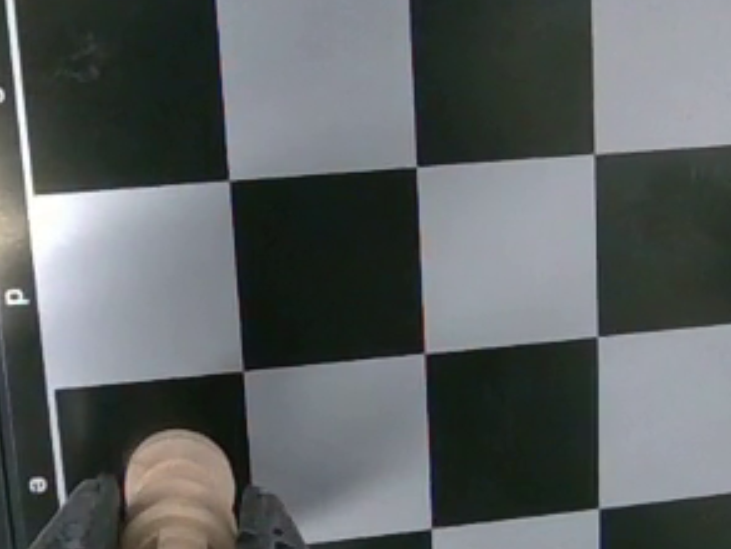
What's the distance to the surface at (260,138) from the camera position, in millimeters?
Close to 178 mm.
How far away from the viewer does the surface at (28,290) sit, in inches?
Estimated at 6.7 in.
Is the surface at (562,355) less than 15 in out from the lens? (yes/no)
Yes.
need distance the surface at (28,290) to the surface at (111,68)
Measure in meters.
I'd say 0.038 m.
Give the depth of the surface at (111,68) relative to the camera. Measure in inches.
Estimated at 6.7 in.
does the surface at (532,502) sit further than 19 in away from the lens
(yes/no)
No.
